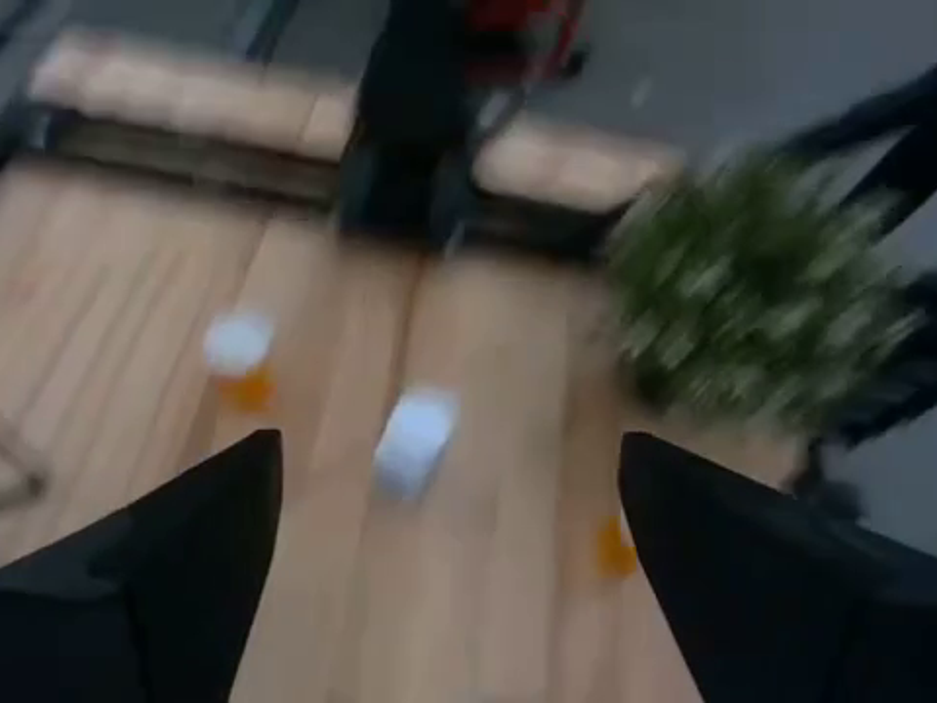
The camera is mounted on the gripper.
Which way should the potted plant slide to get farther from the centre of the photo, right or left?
right

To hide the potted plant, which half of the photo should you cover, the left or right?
right

